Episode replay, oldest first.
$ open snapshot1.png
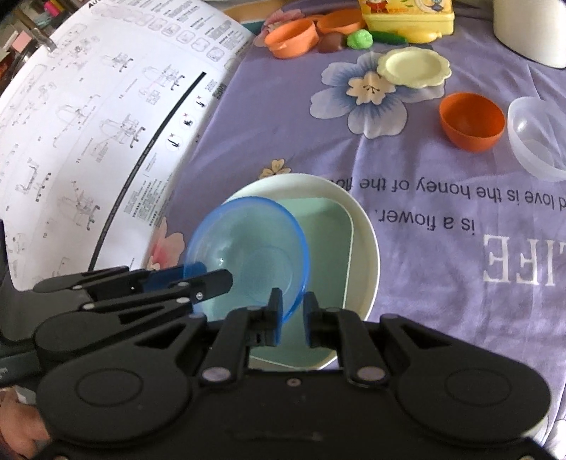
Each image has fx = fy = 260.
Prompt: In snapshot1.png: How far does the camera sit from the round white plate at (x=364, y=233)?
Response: Approximately 19.8 centimetres.

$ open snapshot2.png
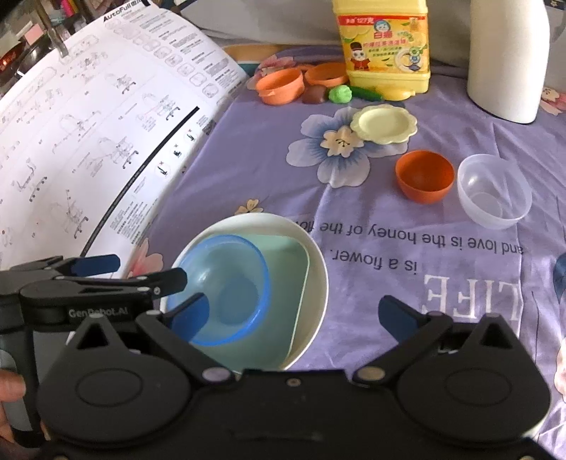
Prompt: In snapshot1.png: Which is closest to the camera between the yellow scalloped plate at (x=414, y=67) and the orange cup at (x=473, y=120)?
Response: I'd say the orange cup.

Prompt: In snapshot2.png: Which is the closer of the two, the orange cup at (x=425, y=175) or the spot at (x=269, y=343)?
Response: Pretty sure it's the spot at (x=269, y=343).

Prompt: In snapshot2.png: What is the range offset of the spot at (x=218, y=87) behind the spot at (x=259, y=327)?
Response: Something like 31.9 centimetres.

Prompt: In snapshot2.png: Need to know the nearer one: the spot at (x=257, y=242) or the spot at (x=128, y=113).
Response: The spot at (x=257, y=242).

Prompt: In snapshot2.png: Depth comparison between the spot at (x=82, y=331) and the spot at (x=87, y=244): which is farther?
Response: The farther one is the spot at (x=87, y=244).

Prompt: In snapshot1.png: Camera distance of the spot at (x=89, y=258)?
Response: Roughly 32.6 centimetres from the viewpoint.

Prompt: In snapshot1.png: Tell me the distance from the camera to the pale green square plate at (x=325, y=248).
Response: I'd estimate 21.5 centimetres.

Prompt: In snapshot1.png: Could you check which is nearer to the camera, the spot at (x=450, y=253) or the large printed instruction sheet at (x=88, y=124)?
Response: The nearer one is the spot at (x=450, y=253).

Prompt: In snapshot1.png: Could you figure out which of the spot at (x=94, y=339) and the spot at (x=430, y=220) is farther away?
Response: The spot at (x=430, y=220) is the more distant one.

